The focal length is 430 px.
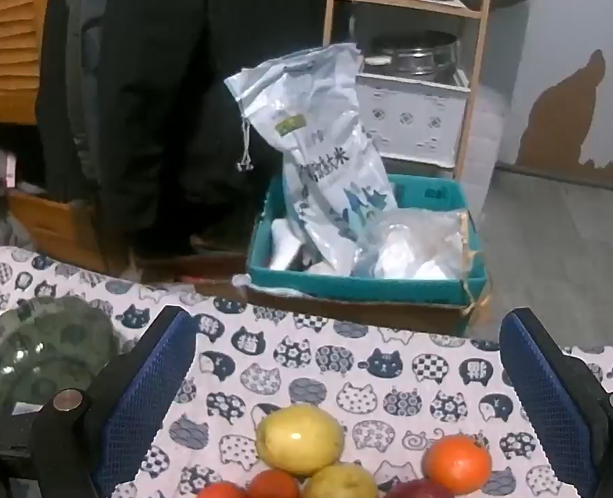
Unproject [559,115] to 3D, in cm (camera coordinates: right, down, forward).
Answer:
(99.9, -51.1, 141.3)

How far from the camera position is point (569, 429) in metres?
0.070

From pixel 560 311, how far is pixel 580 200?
0.689 meters

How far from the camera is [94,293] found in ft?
1.699

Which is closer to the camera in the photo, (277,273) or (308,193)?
(277,273)

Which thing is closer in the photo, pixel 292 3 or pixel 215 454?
pixel 215 454

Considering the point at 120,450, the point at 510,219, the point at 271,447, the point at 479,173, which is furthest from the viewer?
the point at 510,219

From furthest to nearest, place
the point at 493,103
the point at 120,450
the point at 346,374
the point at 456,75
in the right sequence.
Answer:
the point at 493,103, the point at 456,75, the point at 346,374, the point at 120,450

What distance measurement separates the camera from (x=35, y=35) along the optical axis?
659 millimetres

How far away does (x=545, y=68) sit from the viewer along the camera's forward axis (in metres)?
1.313

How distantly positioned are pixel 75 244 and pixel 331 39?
78.4 centimetres

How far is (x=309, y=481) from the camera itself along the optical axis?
1.054 ft

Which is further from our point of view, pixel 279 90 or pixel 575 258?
pixel 575 258

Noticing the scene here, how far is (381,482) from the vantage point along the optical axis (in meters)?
0.364

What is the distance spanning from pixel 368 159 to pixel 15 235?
0.939 metres

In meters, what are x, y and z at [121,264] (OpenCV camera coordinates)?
(-0.487, 0.051, 1.051)

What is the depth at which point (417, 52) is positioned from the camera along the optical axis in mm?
783

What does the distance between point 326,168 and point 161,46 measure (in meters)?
0.317

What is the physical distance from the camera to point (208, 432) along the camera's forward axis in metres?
0.389

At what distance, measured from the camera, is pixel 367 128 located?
2.570 feet

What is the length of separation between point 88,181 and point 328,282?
502 millimetres

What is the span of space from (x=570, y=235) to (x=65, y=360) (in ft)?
4.824

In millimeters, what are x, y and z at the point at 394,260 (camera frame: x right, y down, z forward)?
(130, 18, 626)
